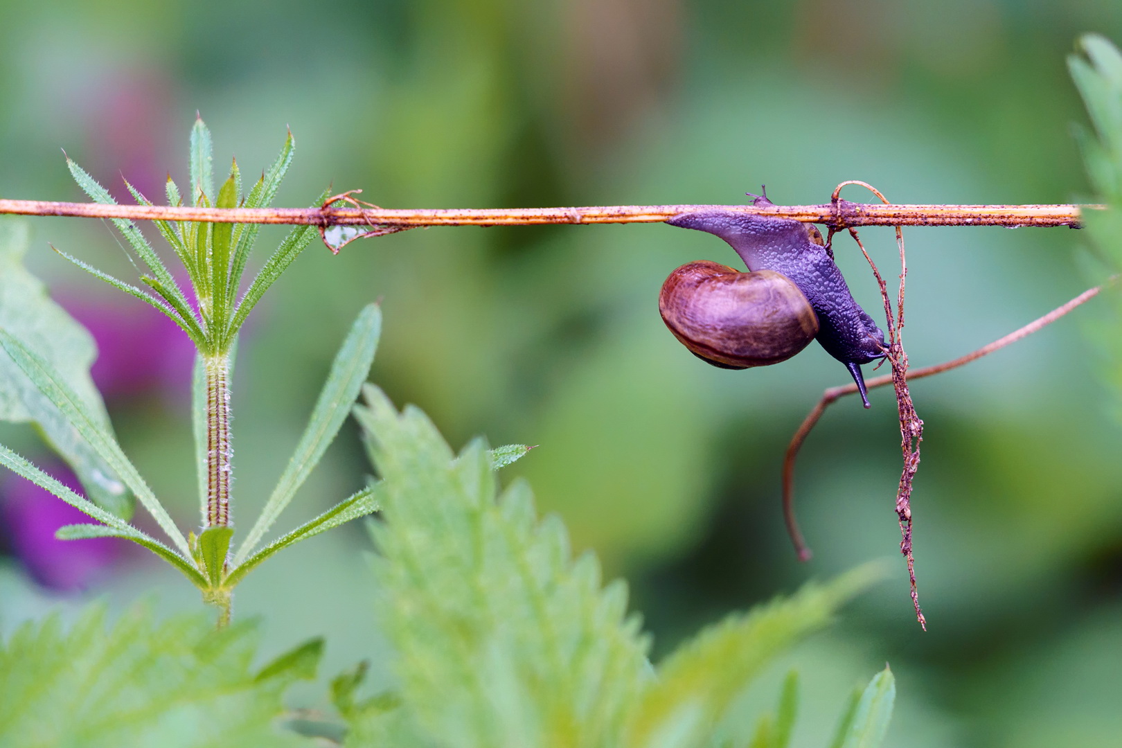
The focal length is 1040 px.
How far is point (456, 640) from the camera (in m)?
0.069
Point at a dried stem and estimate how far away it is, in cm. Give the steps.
Pixel: (888, 379)
Opposite edges: (783, 480), (1116, 276)
Apparent size = √((1116 − 783)² + (480 − 276)²) = 391 px
Actual size ≈ 5.0 cm
Depth = focal length × actual size / apparent size = 1040 × 5.0 / 391 = 13.3 cm
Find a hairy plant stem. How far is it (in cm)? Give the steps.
Pixel: (218, 441)
Opposite edges: (218, 353), (218, 526)
Apparent size = 526 − 353 = 173 px
Actual size ≈ 1.7 cm
Depth = focal length × actual size / apparent size = 1040 × 1.7 / 173 = 10.2 cm
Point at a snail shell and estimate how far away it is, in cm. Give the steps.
Pixel: (736, 314)
Opposite edges: (659, 297), (817, 332)
Apparent size = √((817 − 659)² + (332 − 297)²) = 162 px
Actual size ≈ 2.0 cm
Depth = focal length × actual size / apparent size = 1040 × 2.0 / 162 = 12.8 cm
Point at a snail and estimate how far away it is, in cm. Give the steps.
Pixel: (767, 296)
Opposite edges: (677, 269), (883, 336)
Apparent size = √((883 − 677)² + (336 − 269)²) = 217 px
Actual size ≈ 2.7 cm
Depth = focal length × actual size / apparent size = 1040 × 2.7 / 217 = 12.9 cm
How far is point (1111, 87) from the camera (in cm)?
8.1
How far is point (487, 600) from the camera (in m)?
0.072
